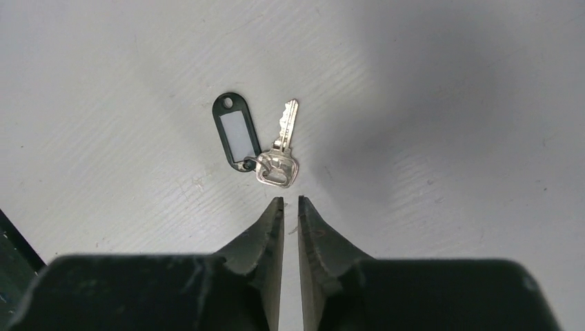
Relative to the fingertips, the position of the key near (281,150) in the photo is higher.
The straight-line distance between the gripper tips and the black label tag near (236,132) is 6.2 centimeters.
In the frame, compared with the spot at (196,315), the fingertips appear higher.
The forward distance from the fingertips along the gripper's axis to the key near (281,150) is 4.1 centimeters.
